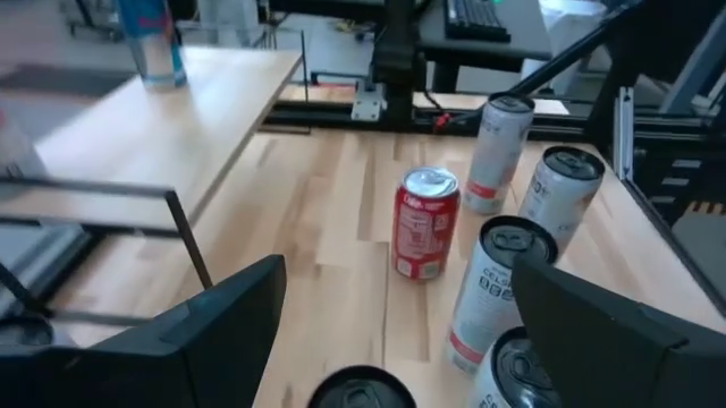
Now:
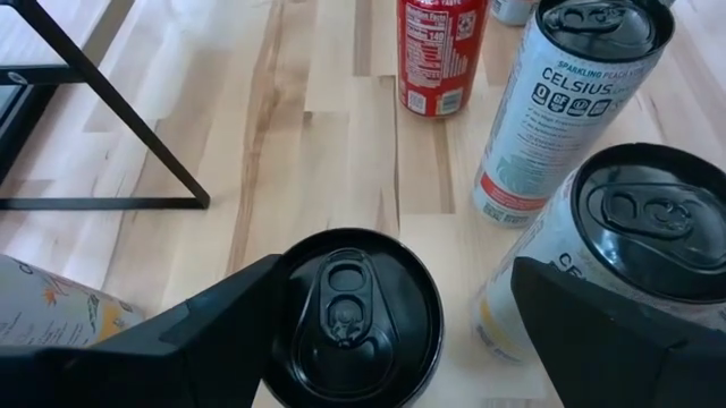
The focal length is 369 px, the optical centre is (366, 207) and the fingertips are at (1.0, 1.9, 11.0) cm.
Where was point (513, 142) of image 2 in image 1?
[470, 312]
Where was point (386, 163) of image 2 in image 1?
[377, 312]
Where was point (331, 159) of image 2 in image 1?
[334, 305]
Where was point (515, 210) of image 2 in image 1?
[472, 362]
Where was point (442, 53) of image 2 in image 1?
[425, 237]
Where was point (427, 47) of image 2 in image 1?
[413, 232]
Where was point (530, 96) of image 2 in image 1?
[478, 283]
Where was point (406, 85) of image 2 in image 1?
[397, 255]
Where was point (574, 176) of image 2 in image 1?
[494, 344]
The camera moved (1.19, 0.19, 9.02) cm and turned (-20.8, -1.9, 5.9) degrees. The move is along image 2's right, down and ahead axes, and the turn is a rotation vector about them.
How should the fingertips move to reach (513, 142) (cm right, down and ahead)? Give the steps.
In image 1: (470, 312)
Lens distortion: small
With the camera's turn undone = (470, 312) rotated by (20.8, 1.9, -5.9) degrees = (483, 164)
Parallax in x = 483 - 513 = -30 px
Pixels from centre = 483 - 366 = 117 px
Depth = (focal length * move right - pixels from centre * move ahead) / parallax = (369 * 1.19 - 117 * 9.02) / (-30) = (439.11 - 1055.34) / (-30) = -616.23 / (-30) = 20.5 cm
Right of the camera = (x - centre x) * depth / focal length = (513 - 366) * 20.5 / 369 = 8.2 cm
Down from the camera = (y - centre y) * depth / focal length = (142 - 207) * 20.5 / 369 = -3.6 cm
From the fingertips = (right, down, depth) - fingertips = (8.2, -3.6, 20.5) - (1.0, 1.9, 11.0) = (7.2, -5.5, 9.5) cm
Between the fingers? no
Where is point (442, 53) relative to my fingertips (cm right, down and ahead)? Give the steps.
In image 1: (425, 237)
Lens distortion: small
With the camera's turn undone = (425, 237) rotated by (20.8, 1.9, -5.9) degrees = (436, 93)
Parallax in y = 93 - 53 = 40 px
Pixels from centre = 93 - 207 = -114 px
Depth = (focal length * move down - pixels from centre * move ahead) / parallax = (369 * 0.19 - (-114) * 9.02) / 40 = (70.11 - (-1028.28)) / 40 = 1098.39 / 40 = 27.5 cm
Right of the camera ~ 5.8 cm
Down from the camera ~ -11.6 cm
From the fingertips = (right, down, depth) - fingertips = (5.8, -11.6, 27.5) - (1.0, 1.9, 11.0) = (4.8, -13.5, 16.5) cm
Between the fingers? no
